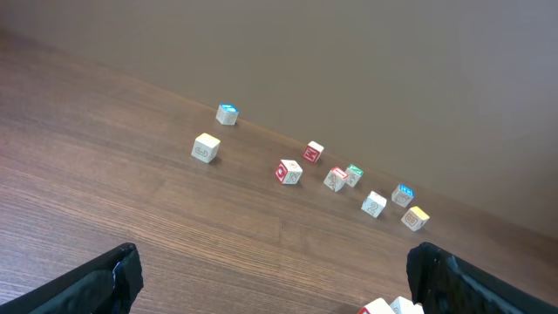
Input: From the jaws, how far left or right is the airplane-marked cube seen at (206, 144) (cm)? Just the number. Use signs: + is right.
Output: -10.9
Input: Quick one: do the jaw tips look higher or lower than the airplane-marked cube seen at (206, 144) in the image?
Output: lower
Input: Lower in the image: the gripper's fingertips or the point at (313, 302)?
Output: the point at (313, 302)
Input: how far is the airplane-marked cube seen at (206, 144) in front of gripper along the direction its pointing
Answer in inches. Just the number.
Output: 12.5
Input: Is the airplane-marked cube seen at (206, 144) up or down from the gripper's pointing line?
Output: down
